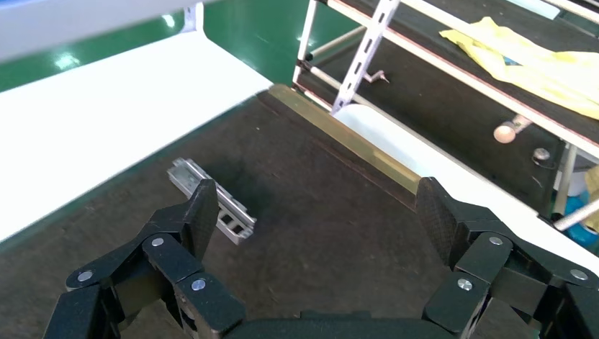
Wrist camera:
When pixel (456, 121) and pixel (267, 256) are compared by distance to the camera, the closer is pixel (267, 256).
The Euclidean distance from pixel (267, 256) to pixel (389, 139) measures 35.6cm.
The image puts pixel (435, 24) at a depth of 96.9cm.
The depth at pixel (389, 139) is 61.3cm.
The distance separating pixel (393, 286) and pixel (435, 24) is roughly 88.6cm.
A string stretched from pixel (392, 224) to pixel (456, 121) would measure 113.7cm.
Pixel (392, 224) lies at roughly 44.7cm from the camera.
